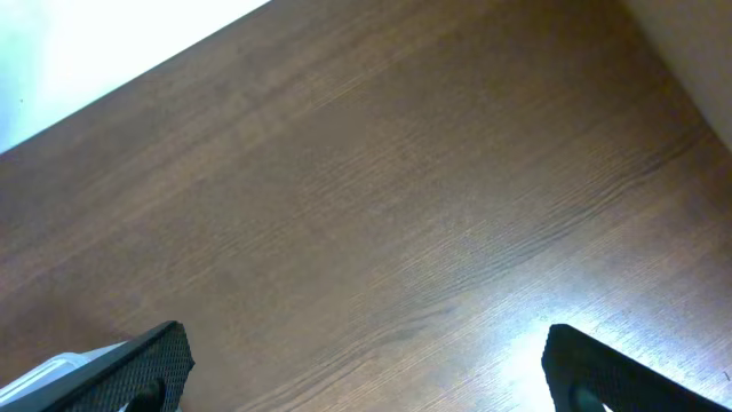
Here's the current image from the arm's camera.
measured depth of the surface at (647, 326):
0.406 m
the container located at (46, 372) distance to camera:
0.303 m
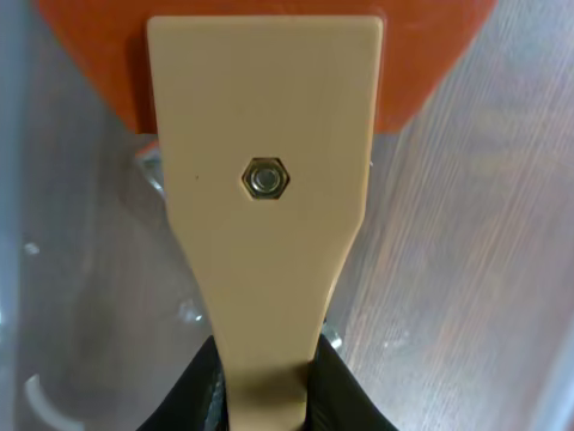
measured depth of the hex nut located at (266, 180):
0.064 m
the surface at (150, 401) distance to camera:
0.196 m
